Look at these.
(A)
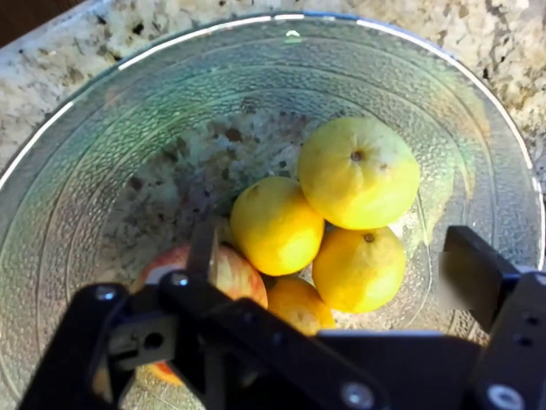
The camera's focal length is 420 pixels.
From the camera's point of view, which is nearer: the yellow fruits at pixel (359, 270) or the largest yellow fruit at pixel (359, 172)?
The largest yellow fruit

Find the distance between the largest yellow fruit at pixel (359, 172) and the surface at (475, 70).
6.4 inches

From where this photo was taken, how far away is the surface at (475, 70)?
12.0 inches

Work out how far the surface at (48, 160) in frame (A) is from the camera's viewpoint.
6.6 inches

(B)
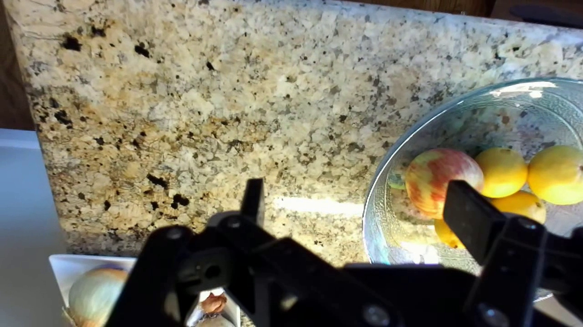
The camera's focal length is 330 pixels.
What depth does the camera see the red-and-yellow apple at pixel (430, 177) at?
14.3 inches

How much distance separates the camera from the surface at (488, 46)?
14.6 inches

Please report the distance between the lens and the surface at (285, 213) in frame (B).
18.8 inches

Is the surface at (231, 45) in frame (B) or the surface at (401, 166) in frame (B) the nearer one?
The surface at (231, 45) in frame (B)

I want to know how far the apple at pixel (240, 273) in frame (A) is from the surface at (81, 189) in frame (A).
3.7 inches

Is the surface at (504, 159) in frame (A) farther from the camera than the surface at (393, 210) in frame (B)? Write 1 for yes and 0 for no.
0

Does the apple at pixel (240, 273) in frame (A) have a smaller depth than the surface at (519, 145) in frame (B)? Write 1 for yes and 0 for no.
1

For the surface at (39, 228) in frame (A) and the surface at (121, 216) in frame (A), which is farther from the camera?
The surface at (121, 216) in frame (A)

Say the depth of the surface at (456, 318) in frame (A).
13.9 inches

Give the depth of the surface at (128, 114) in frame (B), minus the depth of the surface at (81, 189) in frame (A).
8.2 inches

